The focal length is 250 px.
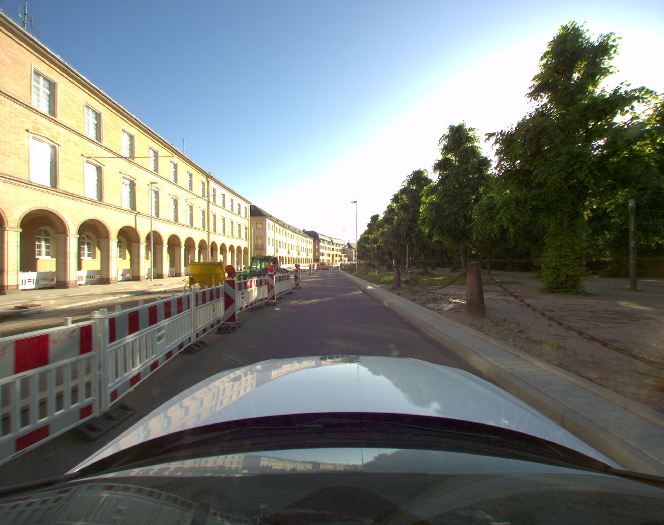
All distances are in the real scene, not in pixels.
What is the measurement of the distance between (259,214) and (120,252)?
4055cm

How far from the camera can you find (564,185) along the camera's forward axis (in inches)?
353

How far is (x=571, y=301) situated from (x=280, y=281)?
10444 mm

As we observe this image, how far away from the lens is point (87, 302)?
12.0 meters

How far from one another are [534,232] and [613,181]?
9443 mm

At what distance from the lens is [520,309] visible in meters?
6.43

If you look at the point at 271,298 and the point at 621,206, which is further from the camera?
the point at 621,206

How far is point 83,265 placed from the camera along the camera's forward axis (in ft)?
65.2

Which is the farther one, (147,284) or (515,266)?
(515,266)

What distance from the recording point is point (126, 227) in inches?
814

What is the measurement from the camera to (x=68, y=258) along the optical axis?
15.7 meters

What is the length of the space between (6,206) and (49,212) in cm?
211

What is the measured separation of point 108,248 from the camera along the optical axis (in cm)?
1870

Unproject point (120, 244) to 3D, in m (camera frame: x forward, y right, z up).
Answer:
(23.85, -20.72, 1.52)

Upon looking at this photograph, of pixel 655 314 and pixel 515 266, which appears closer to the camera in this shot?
pixel 655 314

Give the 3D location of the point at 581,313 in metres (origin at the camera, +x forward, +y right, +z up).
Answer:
(5.90, 5.83, -1.22)

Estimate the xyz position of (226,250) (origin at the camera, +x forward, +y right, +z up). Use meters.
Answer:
(40.14, -17.77, 1.61)

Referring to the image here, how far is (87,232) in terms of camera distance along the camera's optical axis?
20201 millimetres

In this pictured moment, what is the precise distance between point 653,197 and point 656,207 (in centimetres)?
65

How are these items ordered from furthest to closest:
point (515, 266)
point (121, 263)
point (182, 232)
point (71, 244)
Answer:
point (515, 266) → point (182, 232) → point (121, 263) → point (71, 244)

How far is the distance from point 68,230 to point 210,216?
65.4 feet

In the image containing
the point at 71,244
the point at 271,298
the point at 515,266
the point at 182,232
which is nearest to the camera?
the point at 271,298

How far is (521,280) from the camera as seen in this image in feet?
55.6
